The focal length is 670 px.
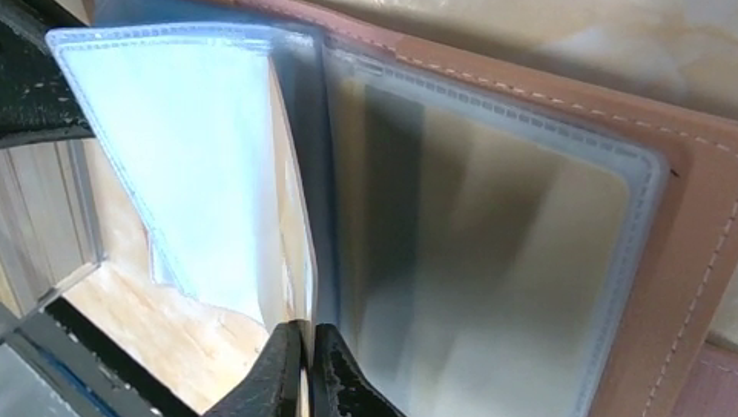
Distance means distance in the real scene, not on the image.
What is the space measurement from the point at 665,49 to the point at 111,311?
277 millimetres

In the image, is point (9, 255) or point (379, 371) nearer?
point (379, 371)

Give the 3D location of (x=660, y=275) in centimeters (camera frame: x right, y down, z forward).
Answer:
(4.6, 1.1, 10.6)

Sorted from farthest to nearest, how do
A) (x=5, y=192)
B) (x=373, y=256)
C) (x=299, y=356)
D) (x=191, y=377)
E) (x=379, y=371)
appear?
(x=191, y=377), (x=5, y=192), (x=379, y=371), (x=373, y=256), (x=299, y=356)

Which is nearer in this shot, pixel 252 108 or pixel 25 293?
pixel 252 108

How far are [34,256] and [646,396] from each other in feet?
0.686

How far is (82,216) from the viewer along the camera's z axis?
246 mm

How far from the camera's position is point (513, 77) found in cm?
10.7

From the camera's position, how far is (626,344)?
11.7 cm

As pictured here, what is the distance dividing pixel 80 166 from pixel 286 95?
13.7cm

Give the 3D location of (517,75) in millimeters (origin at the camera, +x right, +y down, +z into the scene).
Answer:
(23, -21, 106)

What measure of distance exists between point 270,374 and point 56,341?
350mm

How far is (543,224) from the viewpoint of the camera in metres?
0.116

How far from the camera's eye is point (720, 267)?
0.100 meters

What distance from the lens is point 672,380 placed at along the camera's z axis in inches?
4.52

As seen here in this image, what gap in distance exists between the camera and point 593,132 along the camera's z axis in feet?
0.332

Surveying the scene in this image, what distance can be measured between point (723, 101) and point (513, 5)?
0.032 m

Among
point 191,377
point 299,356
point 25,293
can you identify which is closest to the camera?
point 299,356

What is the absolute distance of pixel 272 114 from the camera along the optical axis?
12.8cm

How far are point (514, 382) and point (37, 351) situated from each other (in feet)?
1.302

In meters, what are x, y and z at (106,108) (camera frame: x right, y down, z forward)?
(-0.058, -0.022, 0.143)

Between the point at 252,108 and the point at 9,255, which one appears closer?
the point at 252,108

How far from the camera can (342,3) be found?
0.123 meters
